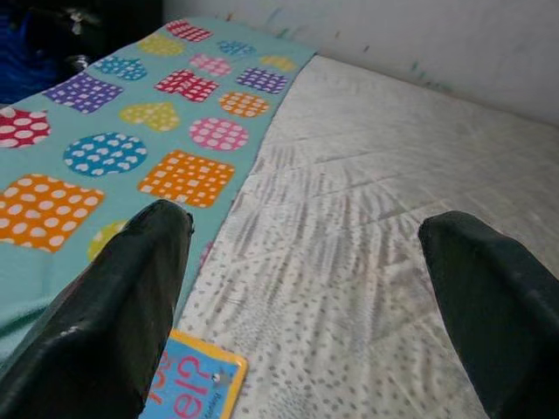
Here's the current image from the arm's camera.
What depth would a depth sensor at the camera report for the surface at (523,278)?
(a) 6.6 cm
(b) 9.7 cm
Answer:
a
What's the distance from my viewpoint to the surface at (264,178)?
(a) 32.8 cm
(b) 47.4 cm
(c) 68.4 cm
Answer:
c
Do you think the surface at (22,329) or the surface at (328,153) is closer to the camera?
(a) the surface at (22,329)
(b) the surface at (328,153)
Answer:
a
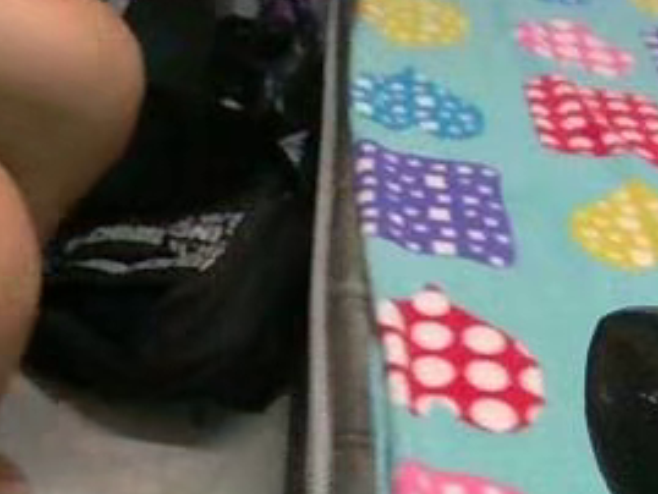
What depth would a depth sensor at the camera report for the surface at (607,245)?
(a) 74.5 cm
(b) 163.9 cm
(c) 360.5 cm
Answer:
a
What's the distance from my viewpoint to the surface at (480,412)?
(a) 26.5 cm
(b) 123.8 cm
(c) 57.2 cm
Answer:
c
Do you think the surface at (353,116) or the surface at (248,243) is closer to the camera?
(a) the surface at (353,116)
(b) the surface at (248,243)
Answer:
a
